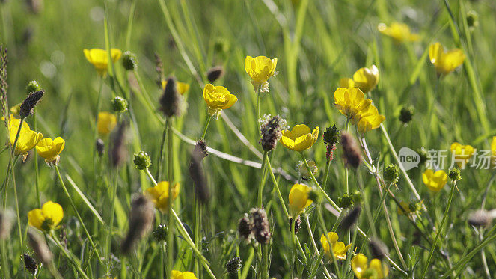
| pixel <374, 277> depth value | 16.4 inches |
| the seed pod at <138, 222> depth (from camera) | 14.3 inches |
| distance the yellow buttercup flower at <370, 273> to the seed pod at <138, 222> | 4.8 inches |
| measured depth of the yellow buttercup flower at <370, 273> | 16.5 inches |
| pixel <119, 143> distance from pixel <374, 277> | 5.5 inches |
| pixel <371, 271> depth (from camera) | 16.5 inches |
| pixel <119, 143> distance from lens | 14.9 inches |
